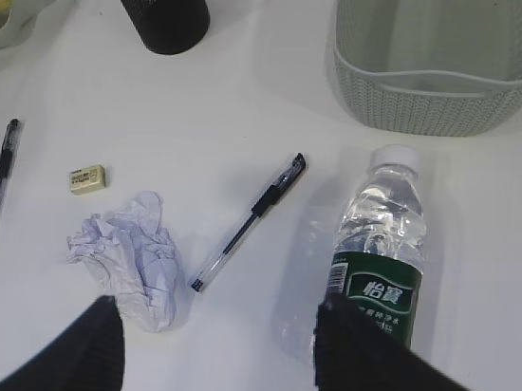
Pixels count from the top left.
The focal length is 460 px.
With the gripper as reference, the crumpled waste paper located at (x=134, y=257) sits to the left.
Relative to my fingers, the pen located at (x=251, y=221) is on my right.
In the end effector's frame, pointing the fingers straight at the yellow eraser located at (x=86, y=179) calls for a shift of 119 mm to the left and 87 mm down.
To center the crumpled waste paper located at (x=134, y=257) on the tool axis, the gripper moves 60 mm to the left and 111 mm down.
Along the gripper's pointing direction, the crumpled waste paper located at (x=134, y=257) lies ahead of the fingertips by 217 mm.
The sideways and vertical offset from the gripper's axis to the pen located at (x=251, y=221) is 36 mm to the right and 102 mm down.
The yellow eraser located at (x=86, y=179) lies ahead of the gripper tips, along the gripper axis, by 327 mm.
